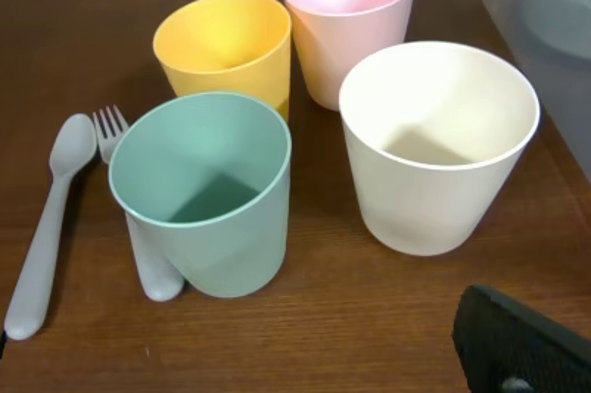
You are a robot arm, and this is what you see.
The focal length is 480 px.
After applying np.flipud to the image, which would appear lower, the green cup seen at (x=199, y=164) or the yellow cup seen at (x=223, y=37)? Answer: The yellow cup
Would cropping away the right half of the photo leave the white spoon seen at (x=75, y=143) in it? Answer: Yes
Going left to right through the image, is the yellow cup seen at (x=223, y=37) the first of the white spoon seen at (x=75, y=143) and the yellow cup seen at (x=223, y=37) you would count? Answer: No
